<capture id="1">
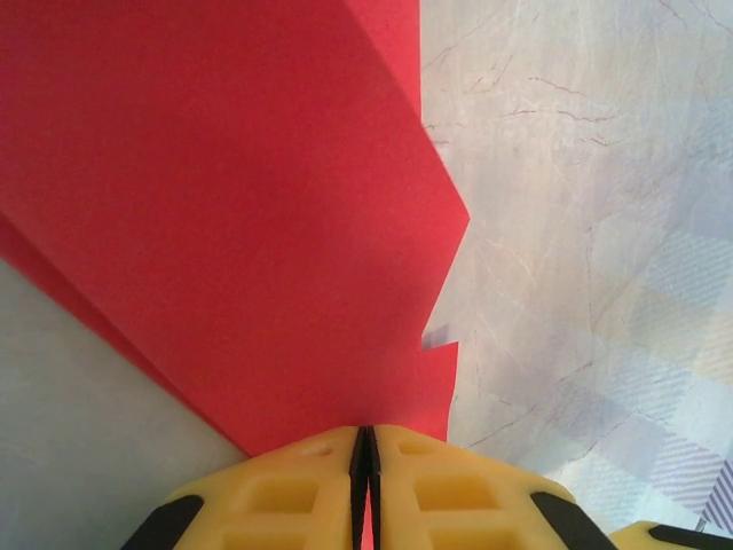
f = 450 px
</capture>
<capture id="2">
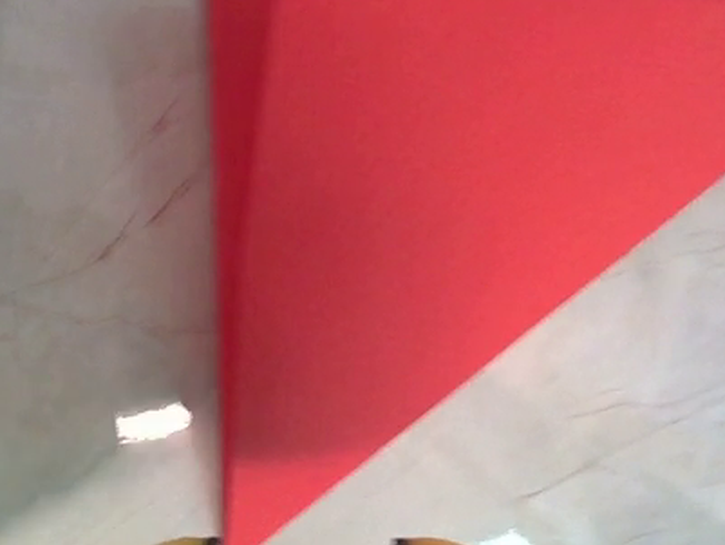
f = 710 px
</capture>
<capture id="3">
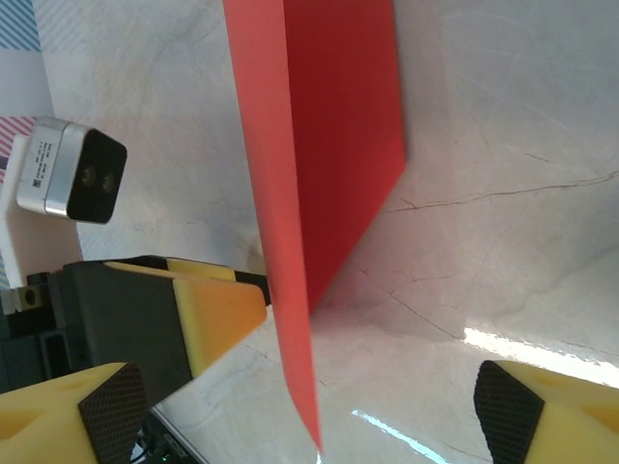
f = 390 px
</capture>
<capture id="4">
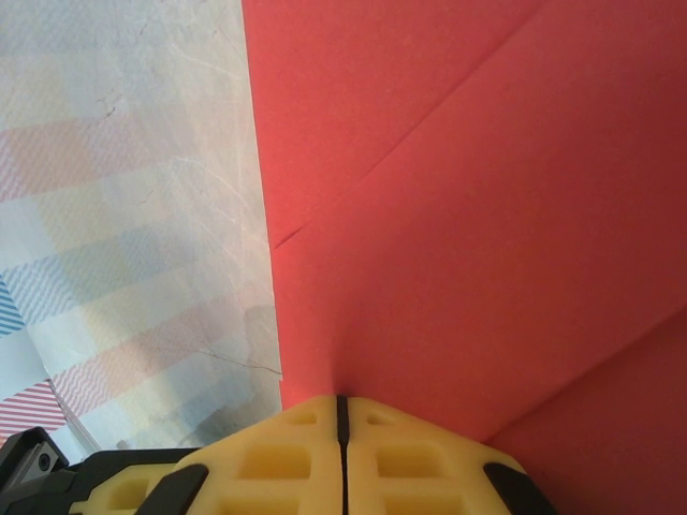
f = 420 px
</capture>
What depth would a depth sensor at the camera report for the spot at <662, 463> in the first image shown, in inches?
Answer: 11.7 inches
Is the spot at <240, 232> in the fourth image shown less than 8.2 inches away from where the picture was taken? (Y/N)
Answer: Y
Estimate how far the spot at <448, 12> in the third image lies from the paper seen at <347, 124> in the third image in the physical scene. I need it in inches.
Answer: 1.9 inches
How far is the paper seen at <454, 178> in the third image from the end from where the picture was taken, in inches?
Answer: 4.8 inches
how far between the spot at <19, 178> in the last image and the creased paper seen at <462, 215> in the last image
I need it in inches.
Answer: 10.8 inches
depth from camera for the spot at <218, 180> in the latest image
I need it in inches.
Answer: 3.8 inches
